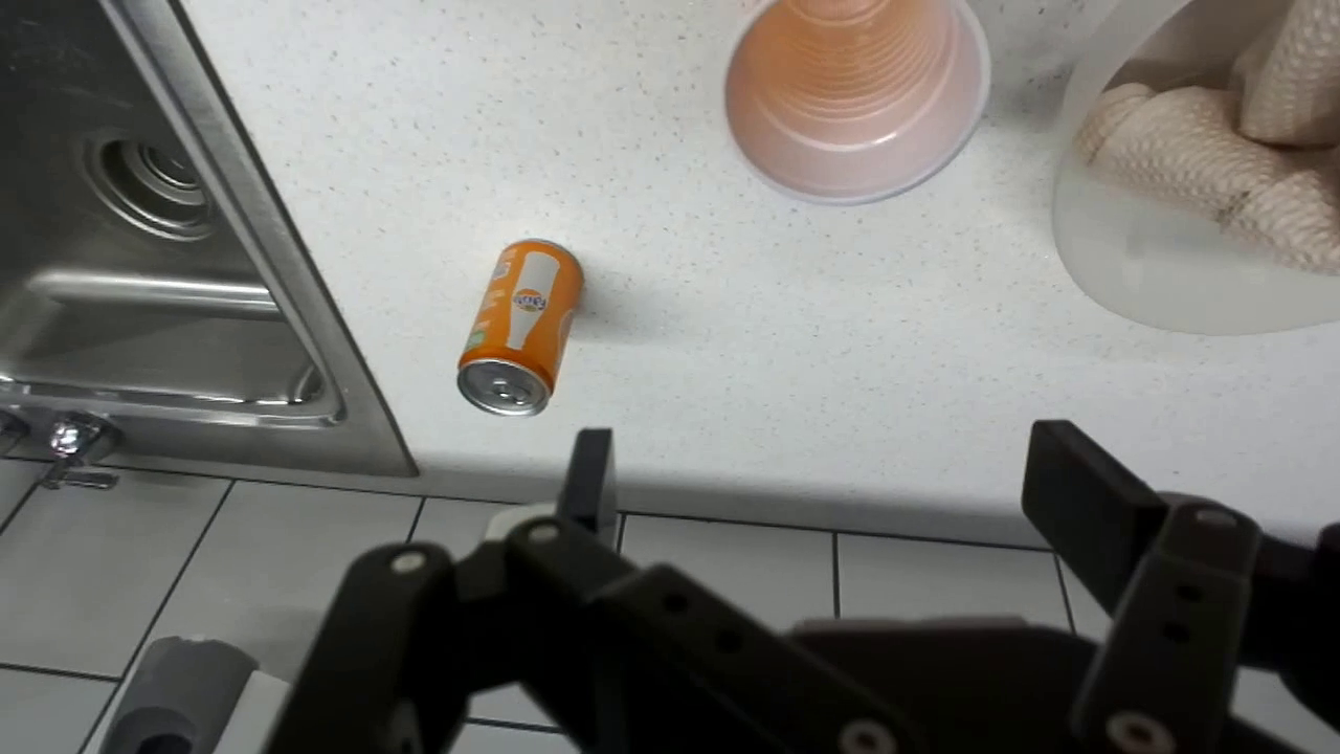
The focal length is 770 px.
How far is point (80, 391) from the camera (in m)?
0.725
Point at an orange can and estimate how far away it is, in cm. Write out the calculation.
Location: (523, 323)
Opposite edges: (477, 315), (567, 340)
Span in the image = sqrt((567 - 477)**2 + (340 - 315)**2) = 93 px
Real span ~ 5.6 cm
Distance = focal length * real span / span in the image = 770 * 5.6 / 93 = 46.4 cm
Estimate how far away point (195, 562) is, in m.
0.747
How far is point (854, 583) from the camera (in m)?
0.703
